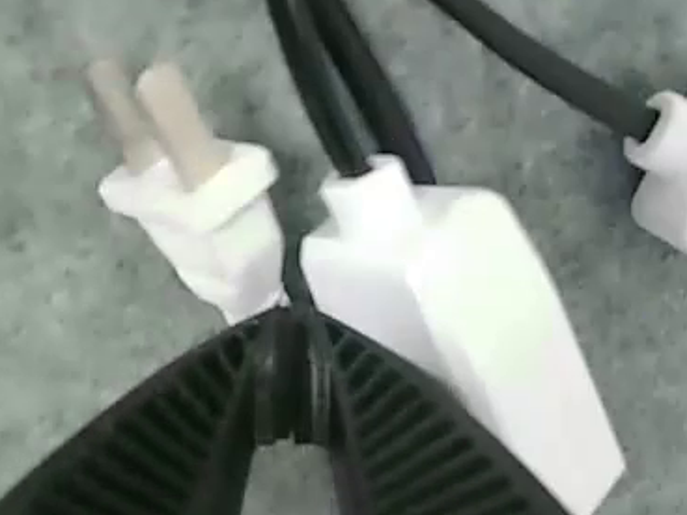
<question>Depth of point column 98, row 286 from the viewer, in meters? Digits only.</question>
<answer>0.11</answer>
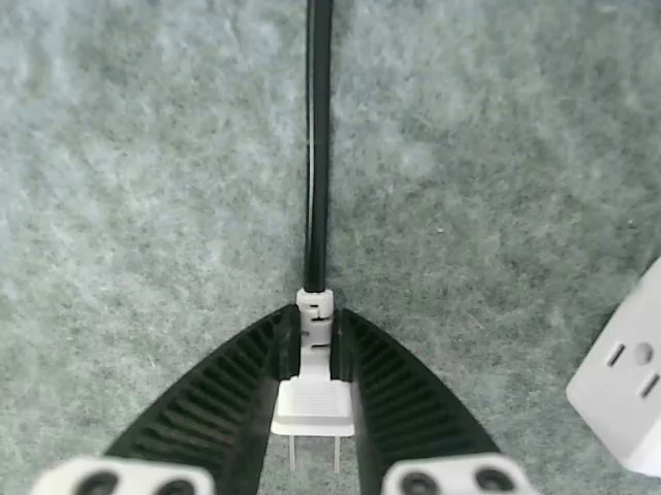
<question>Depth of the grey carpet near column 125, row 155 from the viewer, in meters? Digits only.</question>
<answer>0.11</answer>
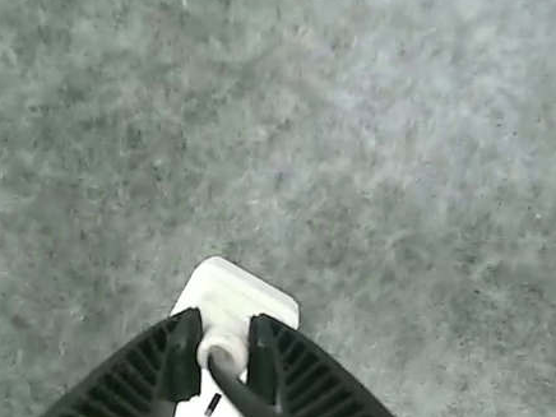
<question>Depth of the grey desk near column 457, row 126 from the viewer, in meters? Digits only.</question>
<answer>0.15</answer>
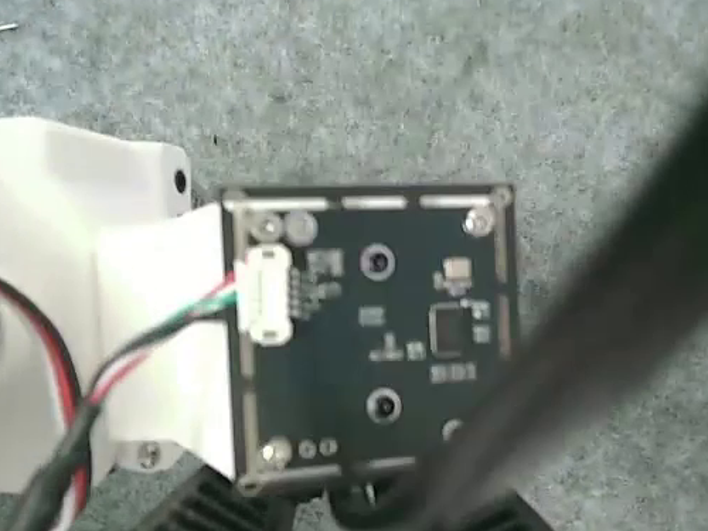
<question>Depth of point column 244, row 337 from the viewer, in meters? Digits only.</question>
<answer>0.09</answer>
